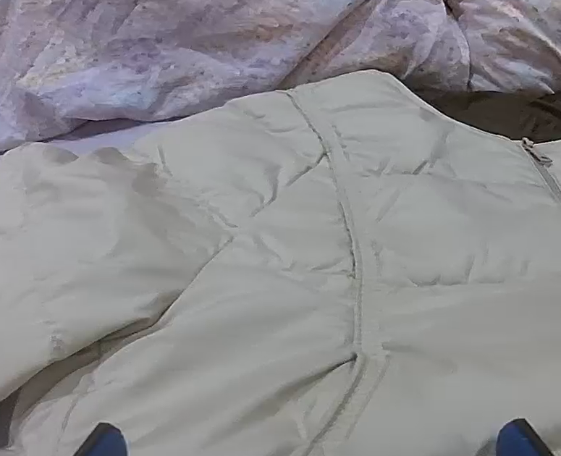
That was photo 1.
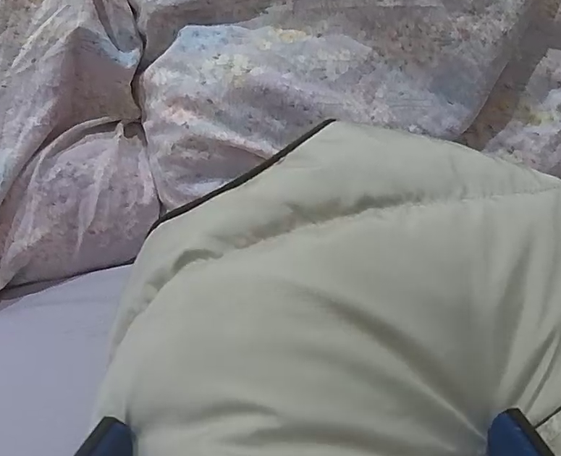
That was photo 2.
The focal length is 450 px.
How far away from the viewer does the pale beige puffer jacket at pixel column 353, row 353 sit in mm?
Depth: 97 mm.
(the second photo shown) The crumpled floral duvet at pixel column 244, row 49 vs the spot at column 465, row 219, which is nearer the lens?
That's the spot at column 465, row 219.
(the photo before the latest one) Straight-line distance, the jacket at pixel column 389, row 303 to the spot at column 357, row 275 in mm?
My estimate is 22 mm.
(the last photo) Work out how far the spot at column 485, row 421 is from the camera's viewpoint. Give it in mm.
That's 98 mm.
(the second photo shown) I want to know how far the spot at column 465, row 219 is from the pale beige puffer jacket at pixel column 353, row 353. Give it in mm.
My estimate is 51 mm.
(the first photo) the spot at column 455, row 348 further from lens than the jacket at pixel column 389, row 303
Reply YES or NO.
NO
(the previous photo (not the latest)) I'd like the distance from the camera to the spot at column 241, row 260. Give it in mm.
Looks like 206 mm.
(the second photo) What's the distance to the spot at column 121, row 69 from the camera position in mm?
Somewhere near 329 mm.
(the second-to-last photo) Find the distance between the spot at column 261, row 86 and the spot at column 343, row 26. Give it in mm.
Looks like 90 mm.
